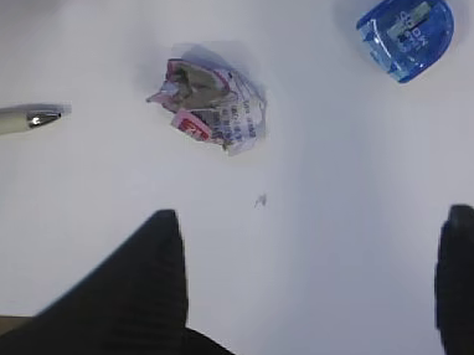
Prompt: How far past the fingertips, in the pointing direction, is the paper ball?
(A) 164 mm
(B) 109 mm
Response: (A) 164 mm

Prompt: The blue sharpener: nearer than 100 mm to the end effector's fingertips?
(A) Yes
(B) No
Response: (B) No

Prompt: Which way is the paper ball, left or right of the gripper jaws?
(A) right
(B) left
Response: (B) left

